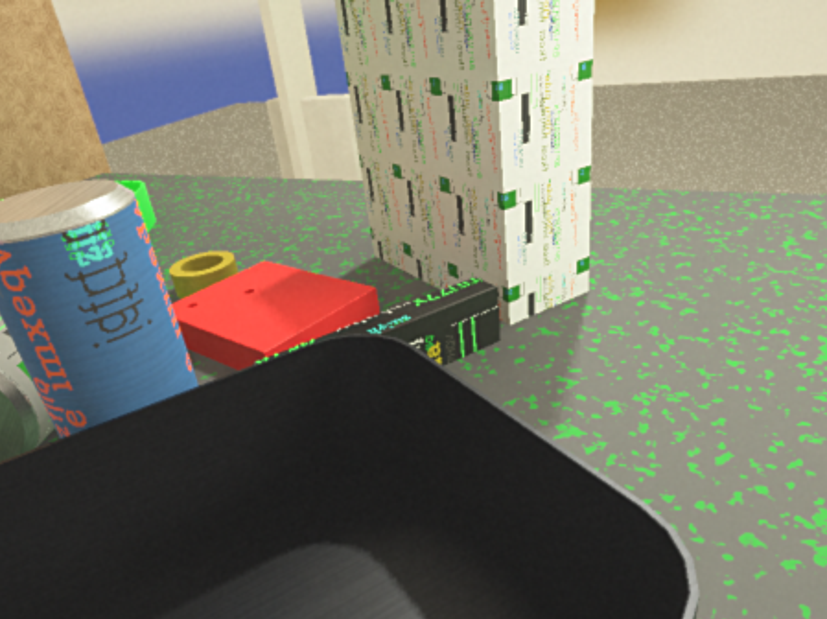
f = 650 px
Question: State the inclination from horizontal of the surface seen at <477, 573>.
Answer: approximately 0 deg

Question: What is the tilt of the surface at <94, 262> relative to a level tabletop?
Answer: approximately 90 deg

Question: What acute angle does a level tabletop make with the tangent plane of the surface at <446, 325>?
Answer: approximately 90 deg

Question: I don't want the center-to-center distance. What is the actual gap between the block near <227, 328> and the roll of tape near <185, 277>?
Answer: approximately 2.5 cm

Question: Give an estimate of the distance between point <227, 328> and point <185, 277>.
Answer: approximately 11.2 cm

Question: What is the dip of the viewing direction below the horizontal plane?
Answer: approximately 26 deg

